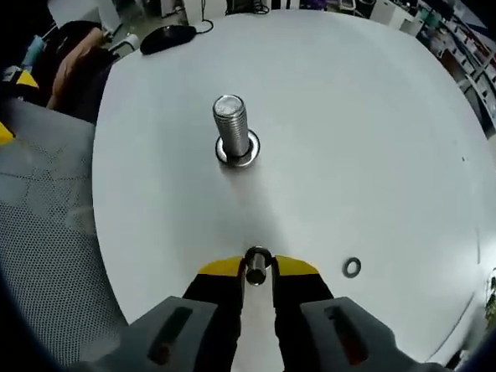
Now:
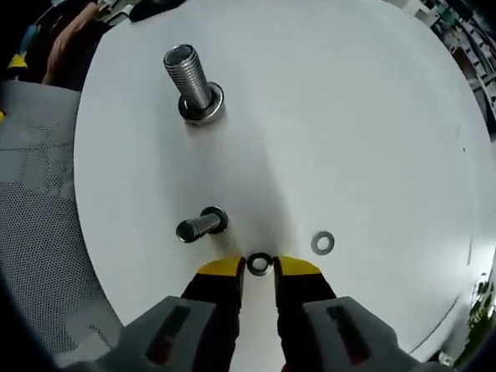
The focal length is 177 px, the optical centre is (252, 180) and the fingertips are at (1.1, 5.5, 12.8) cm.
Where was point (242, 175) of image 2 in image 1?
[277, 215]
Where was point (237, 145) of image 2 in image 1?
[272, 188]
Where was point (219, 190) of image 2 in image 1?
[255, 229]
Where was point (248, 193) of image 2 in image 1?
[283, 231]
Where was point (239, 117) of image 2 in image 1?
[271, 162]
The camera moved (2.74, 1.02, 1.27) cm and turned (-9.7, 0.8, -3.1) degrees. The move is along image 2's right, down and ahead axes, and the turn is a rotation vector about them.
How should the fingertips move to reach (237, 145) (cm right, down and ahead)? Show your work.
Match in image 1: (272, 188)
Lens distortion: small
Corrected for the turn = (272, 188) rotated by (9.7, -0.8, 3.1) degrees = (270, 159)
Parallax in x = 270 - 237 = 33 px
Pixels from centre = 270 - 252 = 18 px
Depth = (focal length · move right - pixels from centre · move ahead) / parallax = (177 · 2.74 - 18 · 1.27) / 33 = (484.98 - 22.86) / 33 = 462.12 / 33 = 14.0 cm
Right of the camera = (x - centre x) · depth / focal length = (237 - 252) · 14.0 / 177 = -1.2 cm
Down from the camera = (y - centre y) · depth / focal length = (145 - 180) · 14.0 / 177 = -2.8 cm
Offset = (right, down, depth) - fingertips = (-1.2, -2.8, 14.0) - (1.1, 5.5, 12.8) = (-2.3, -8.3, 1.2) cm
Between the fingers? no
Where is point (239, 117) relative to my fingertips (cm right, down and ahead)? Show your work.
Match in image 1: (271, 162)
Lens distortion: small
Corrected for the turn = (271, 162) rotated by (9.7, -0.8, 3.1) degrees = (271, 132)
Parallax in x = 271 - 239 = 32 px
Pixels from centre = 271 - 252 = 19 px
Depth = (focal length · move right - pixels from centre · move ahead) / parallax = (177 · 2.74 - 19 · 1.27) / 32 = (484.98 - 24.13) / 32 = 460.85 / 32 = 14.4 cm
Right of the camera ≈ -1.1 cm
Down from the camera ≈ -5.3 cm
Offset = (right, down, depth) - fingertips = (-1.1, -5.3, 14.4) - (1.1, 5.5, 12.8) = (-2.2, -10.8, 1.6) cm
Between the fingers? no
